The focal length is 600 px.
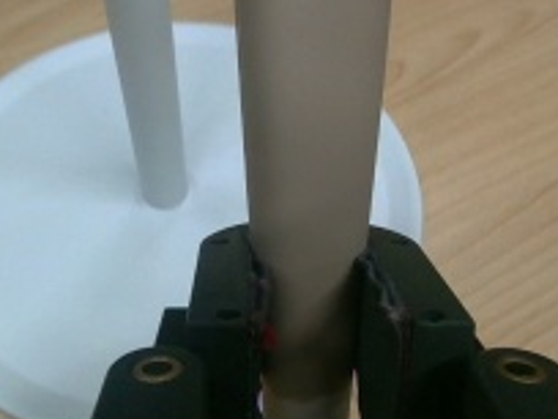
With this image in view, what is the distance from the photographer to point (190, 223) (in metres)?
0.239

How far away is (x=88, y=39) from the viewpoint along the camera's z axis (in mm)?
296

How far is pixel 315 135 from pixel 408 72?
0.808ft

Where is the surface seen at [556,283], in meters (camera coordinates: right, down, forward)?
(0.112, 0.030, 0.243)

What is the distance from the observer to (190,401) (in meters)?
0.065

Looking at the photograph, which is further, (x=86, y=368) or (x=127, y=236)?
(x=127, y=236)

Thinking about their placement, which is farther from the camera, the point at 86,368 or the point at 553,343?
the point at 553,343

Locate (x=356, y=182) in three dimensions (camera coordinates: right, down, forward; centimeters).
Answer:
(1.1, -0.4, 8.5)

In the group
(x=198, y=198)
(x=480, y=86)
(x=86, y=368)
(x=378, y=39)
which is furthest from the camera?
(x=480, y=86)

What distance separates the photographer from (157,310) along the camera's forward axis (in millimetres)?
216

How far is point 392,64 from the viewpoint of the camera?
12.38 inches

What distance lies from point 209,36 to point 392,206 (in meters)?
0.131

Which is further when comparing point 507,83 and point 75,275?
point 507,83

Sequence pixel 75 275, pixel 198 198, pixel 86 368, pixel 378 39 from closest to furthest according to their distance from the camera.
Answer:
pixel 378 39 < pixel 86 368 < pixel 75 275 < pixel 198 198

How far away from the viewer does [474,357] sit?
75 mm

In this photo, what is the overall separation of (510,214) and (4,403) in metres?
0.215

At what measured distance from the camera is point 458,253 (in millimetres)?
250

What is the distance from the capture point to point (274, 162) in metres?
0.082

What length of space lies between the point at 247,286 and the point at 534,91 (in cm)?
26.6

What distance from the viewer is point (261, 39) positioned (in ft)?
0.245

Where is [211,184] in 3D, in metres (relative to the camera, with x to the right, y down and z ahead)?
(-0.028, -0.010, 0.251)

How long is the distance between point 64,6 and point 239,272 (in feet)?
0.937

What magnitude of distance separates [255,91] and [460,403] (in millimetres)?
49
